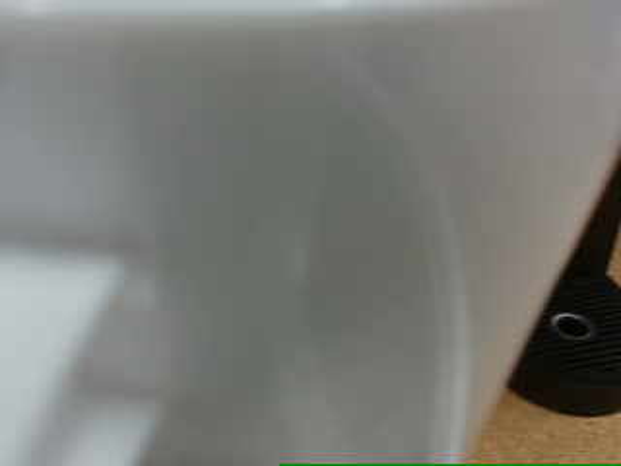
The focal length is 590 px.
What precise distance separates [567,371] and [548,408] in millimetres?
29

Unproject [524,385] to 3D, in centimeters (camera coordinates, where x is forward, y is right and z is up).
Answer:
(40.8, 14.0, -10.4)

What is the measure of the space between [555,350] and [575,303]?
2.25 inches

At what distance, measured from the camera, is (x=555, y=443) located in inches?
15.04

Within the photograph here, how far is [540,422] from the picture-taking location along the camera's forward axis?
0.396 meters

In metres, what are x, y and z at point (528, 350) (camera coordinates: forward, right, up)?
(0.412, 0.144, -0.081)

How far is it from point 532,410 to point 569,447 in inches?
1.29

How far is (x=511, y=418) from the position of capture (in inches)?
15.72

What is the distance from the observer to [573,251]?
0.460 meters

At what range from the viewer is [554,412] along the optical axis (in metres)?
0.403

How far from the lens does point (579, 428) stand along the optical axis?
1.286ft

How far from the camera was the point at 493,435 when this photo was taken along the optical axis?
38.8cm

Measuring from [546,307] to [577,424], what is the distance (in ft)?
0.290

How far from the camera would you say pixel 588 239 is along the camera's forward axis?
1.498ft

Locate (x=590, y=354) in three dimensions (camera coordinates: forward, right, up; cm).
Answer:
(40.8, 18.4, -8.3)

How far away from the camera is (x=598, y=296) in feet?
1.506

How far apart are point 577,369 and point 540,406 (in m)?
0.035
